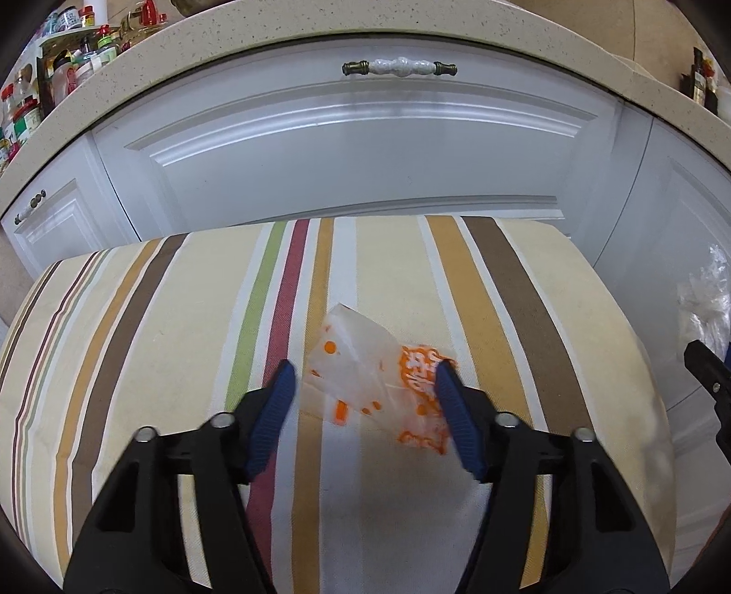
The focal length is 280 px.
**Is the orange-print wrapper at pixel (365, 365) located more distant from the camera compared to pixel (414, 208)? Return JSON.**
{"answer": false}

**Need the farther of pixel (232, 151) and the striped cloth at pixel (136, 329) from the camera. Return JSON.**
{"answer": "pixel (232, 151)"}

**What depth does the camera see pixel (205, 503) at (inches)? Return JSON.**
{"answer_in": 1.7}

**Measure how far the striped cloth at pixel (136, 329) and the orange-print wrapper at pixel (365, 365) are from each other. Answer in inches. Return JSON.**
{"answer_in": 7.0}

